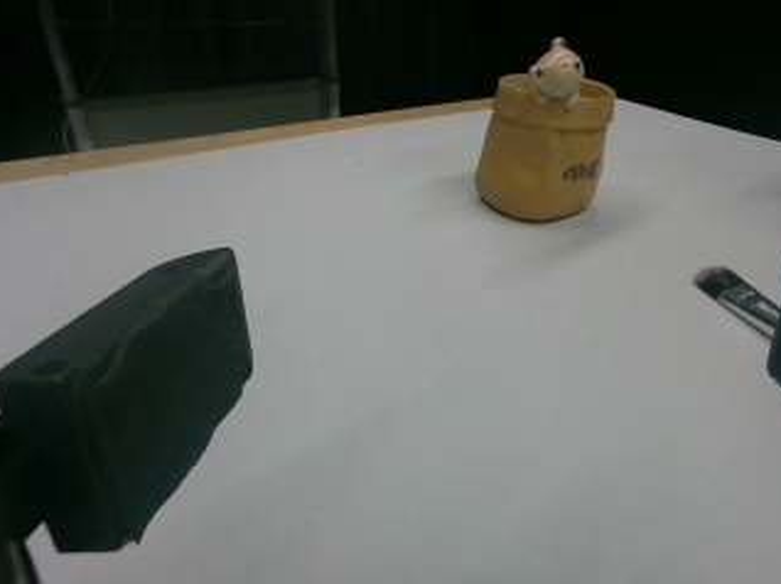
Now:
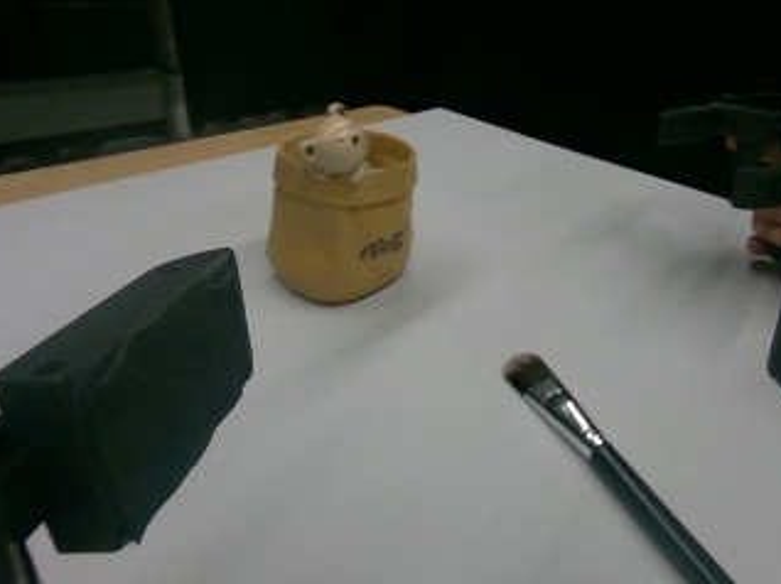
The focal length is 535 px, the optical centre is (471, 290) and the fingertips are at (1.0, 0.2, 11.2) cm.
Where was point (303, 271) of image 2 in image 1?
[510, 189]
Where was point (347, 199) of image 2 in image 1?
[561, 122]
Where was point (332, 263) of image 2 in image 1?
[539, 181]
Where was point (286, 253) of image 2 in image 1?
[496, 175]
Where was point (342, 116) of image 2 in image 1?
[565, 48]
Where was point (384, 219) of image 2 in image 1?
[585, 146]
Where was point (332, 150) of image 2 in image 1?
[557, 75]
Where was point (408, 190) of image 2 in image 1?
[606, 125]
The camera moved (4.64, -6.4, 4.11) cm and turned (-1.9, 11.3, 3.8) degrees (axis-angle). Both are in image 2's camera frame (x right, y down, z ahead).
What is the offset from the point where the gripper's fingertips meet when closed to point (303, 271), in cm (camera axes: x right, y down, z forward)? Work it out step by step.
Match in image 1: (510, 189)
Lens distortion: small
With the camera's turn undone = (510, 189) rotated by (1.9, -11.3, -3.8) degrees = (397, 171)
Parallax in y = 171 - 271 = -100 px
Pixels from centre = 171 - 290 = -119 px
Depth = (focal length * move down - pixels from centre * move ahead) / parallax = (535 * (-6.4) - (-119) * 4.11) / (-100) = (-3424 - (-489.09)) / (-100) = -2934.91 / (-100) = 29.3 cm
Right of the camera = (x - centre x) * depth / focal length = (303 - 471) * 29.3 / 535 = -9.2 cm
Down from the camera = (y - centre y) * depth / focal length = (271 - 290) * 29.3 / 535 = -1.0 cm
Offset = (right, down, depth) - fingertips = (-9.2, -1.0, 29.3) - (1.0, 0.2, 11.2) = (-10.2, -1.2, 18.1) cm
Between the fingers? no
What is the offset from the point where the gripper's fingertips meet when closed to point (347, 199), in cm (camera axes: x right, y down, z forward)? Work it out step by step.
Match in image 1: (561, 122)
Lens distortion: small
With the camera's turn undone = (561, 122) rotated by (1.9, -11.3, -3.8) degrees = (443, 102)
Parallax in y = 102 - 199 = -97 px
Pixels from centre = 102 - 290 = -188 px
Depth = (focal length * move down - pixels from centre * move ahead) / parallax = (535 * (-6.4) - (-188) * 4.11) / (-97) = (-3424 - (-772.68)) / (-97) = -2651.32 / (-97) = 27.3 cm
Right of the camera = (x - centre x) * depth / focal length = (347 - 471) * 27.3 / 535 = -6.3 cm
Down from the camera = (y - centre y) * depth / focal length = (199 - 290) * 27.3 / 535 = -4.6 cm
Offset = (right, down, depth) - fingertips = (-6.3, -4.6, 27.3) - (1.0, 0.2, 11.2) = (-7.3, -4.8, 16.1) cm
Between the fingers? no
